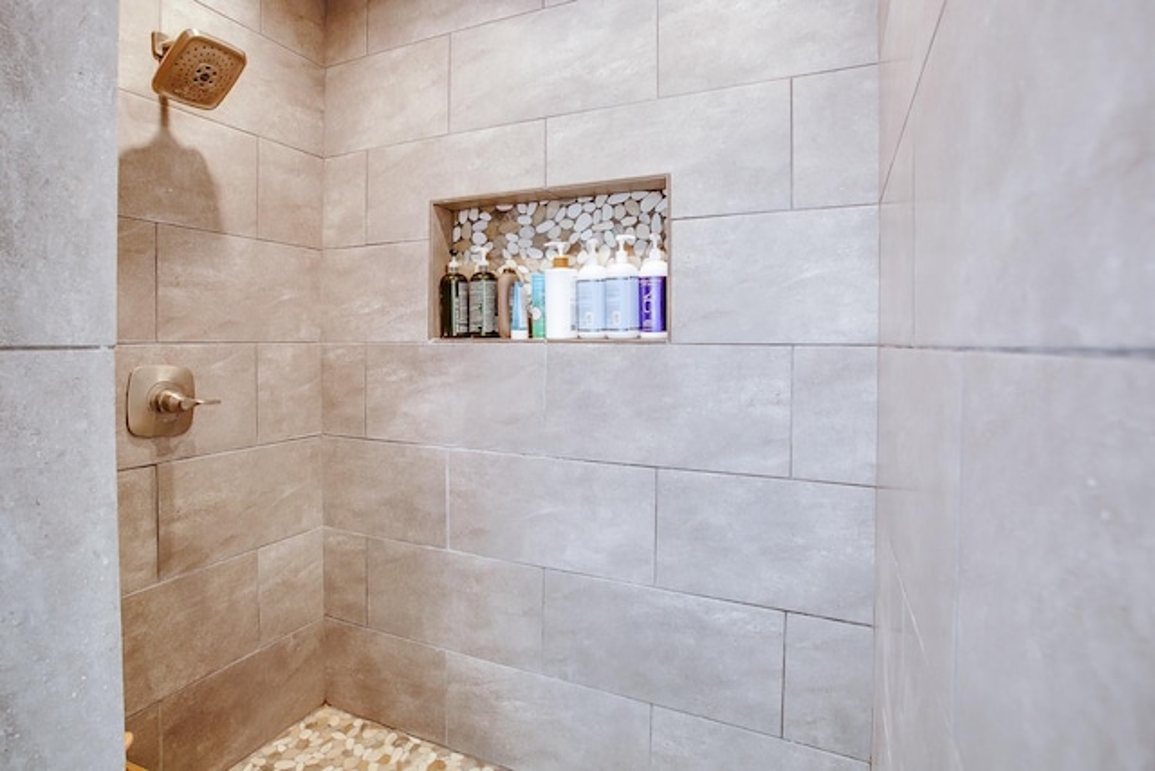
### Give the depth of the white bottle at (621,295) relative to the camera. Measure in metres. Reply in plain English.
By my estimate, the white bottle at (621,295) is 1.66 m from the camera.

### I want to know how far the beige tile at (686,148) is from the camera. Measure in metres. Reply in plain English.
The estimated depth of the beige tile at (686,148) from the camera is 1.58 m.

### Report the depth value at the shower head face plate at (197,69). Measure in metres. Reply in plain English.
The picture puts the shower head face plate at (197,69) at a depth of 1.55 m.

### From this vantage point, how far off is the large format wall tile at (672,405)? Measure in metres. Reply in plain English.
The large format wall tile at (672,405) is at a depth of 1.61 m.

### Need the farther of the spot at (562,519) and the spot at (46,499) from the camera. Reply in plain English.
Between the spot at (562,519) and the spot at (46,499), the object deeper in the scene is the spot at (562,519).

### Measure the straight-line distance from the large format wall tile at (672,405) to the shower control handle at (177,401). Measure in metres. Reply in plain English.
Measured in 3D, the distance from the large format wall tile at (672,405) to the shower control handle at (177,401) is 1.14 m.

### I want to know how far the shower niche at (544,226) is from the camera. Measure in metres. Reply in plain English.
From where the picture was taken, the shower niche at (544,226) is about 1.84 m away.

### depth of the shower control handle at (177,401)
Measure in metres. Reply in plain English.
The camera is separated from the shower control handle at (177,401) by 1.62 m.

